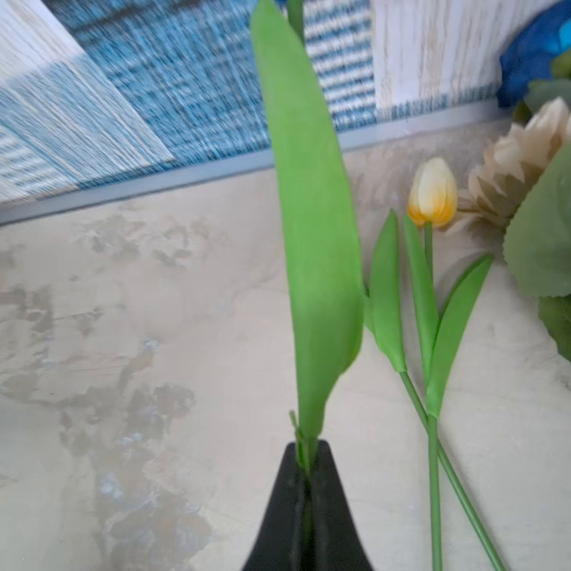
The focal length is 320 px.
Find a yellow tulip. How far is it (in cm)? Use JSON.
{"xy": [433, 195], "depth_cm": 21.0}
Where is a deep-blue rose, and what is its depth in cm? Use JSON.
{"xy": [563, 24], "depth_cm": 20.3}
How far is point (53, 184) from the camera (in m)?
0.37
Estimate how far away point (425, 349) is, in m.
0.20
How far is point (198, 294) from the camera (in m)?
0.28
